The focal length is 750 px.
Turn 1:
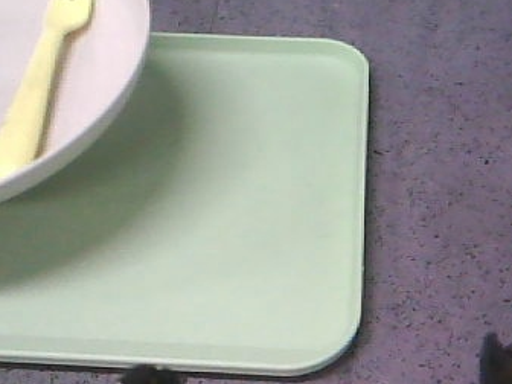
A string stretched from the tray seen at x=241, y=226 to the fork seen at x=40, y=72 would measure 15.8 centimetres.
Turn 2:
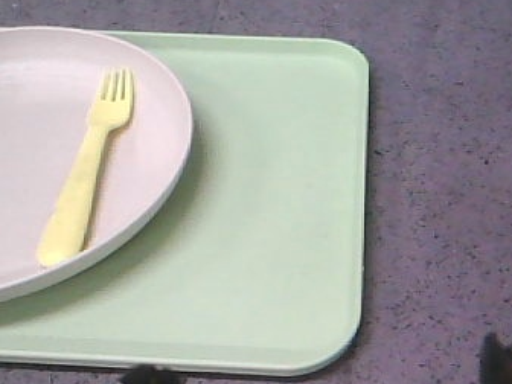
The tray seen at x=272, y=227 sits 39.9 centimetres from the camera.
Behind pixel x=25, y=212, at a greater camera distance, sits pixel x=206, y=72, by 8.6 centimetres.
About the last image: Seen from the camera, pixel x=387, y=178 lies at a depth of 42.3 centimetres.
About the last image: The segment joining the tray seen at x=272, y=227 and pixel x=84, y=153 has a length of 12.4 centimetres.
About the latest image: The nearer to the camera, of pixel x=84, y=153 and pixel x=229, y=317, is pixel x=229, y=317.
